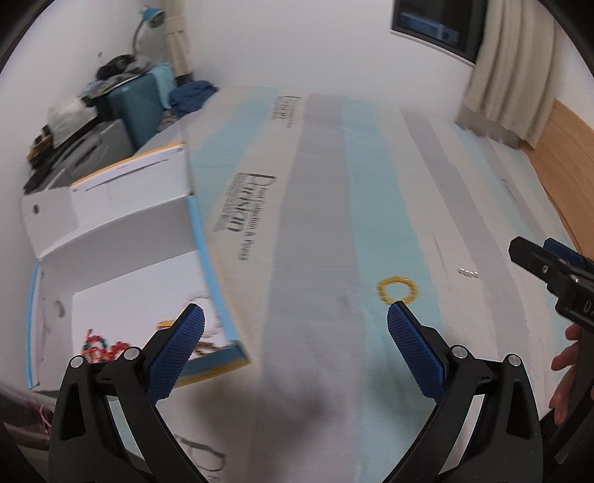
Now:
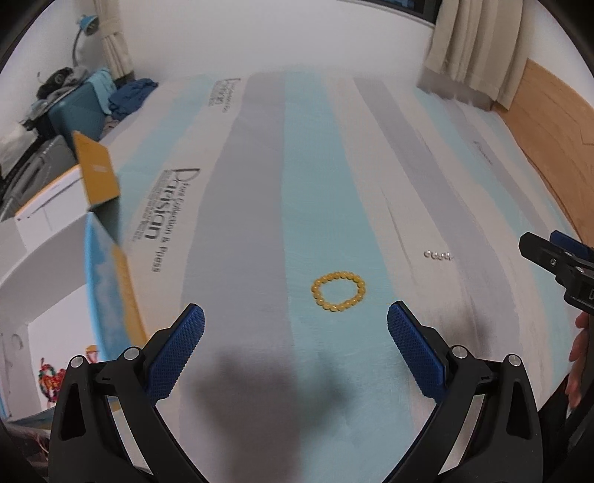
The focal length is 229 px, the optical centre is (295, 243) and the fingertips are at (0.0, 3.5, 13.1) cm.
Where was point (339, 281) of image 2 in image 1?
[397, 284]
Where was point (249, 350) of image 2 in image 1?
[327, 331]
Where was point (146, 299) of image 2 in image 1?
[233, 283]
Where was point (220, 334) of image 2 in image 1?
[303, 316]
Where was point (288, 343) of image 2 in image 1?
[360, 327]
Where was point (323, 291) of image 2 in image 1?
[386, 290]
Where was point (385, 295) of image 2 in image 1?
[431, 298]
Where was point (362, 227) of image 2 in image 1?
[413, 244]
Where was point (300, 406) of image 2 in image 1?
[366, 384]
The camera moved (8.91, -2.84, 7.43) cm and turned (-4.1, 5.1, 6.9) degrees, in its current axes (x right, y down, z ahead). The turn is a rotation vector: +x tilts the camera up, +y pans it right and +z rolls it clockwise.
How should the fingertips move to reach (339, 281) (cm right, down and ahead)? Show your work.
In image 1: (397, 284)
Lens distortion: too large to triangulate
Depth ≈ 30.5 cm
Right of the camera = (x − centre x) × depth ÷ focal length = (339 − 295) × 30.5 ÷ 229 = 5.9 cm
Down from the camera = (y − centre y) × depth ÷ focal length = (281 − 243) × 30.5 ÷ 229 = 5.1 cm
Offset = (right, down, depth) − fingertips = (5.9, 5.1, 30.5) − (0.0, 3.5, 13.1) = (5.9, 1.6, 17.4) cm
Would the fingertips close on that exact spot? no
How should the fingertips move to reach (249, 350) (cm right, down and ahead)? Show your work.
In image 1: (327, 331)
Lens distortion: too large to triangulate
Depth ≈ 24.5 cm
Right of the camera ≈ -5.4 cm
Down from the camera ≈ 12.6 cm
Offset = (right, down, depth) − fingertips = (-5.4, 12.6, 24.5) − (0.0, 3.5, 13.1) = (-5.4, 9.1, 11.4) cm
Would the fingertips close on that exact spot? no
